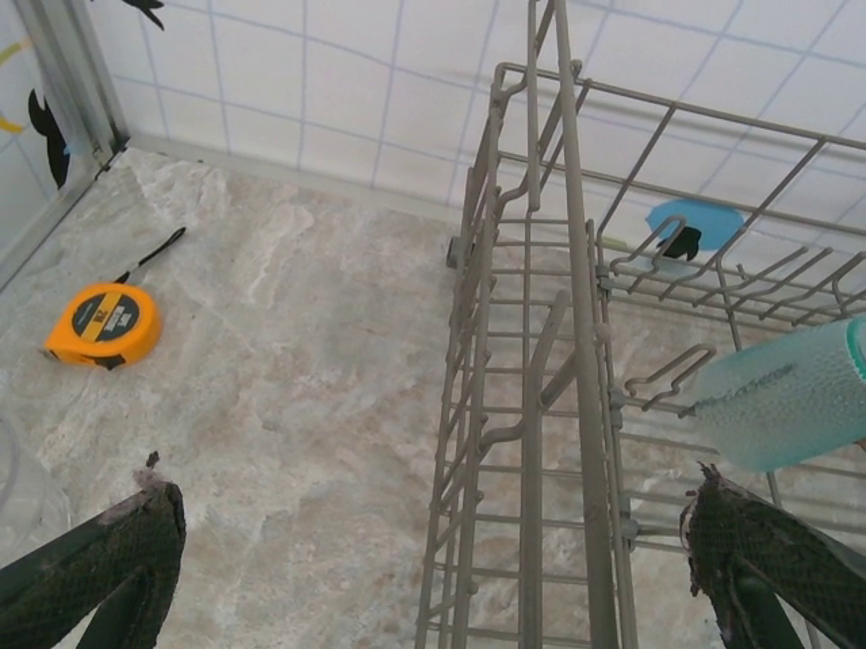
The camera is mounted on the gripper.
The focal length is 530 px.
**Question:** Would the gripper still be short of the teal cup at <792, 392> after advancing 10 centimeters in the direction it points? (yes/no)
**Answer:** yes

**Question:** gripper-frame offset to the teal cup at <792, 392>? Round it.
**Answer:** right: 20 centimeters; down: 9 centimeters; forward: 17 centimeters

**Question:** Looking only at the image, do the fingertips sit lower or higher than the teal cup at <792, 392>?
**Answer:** lower

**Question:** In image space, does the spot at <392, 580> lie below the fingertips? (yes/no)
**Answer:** yes

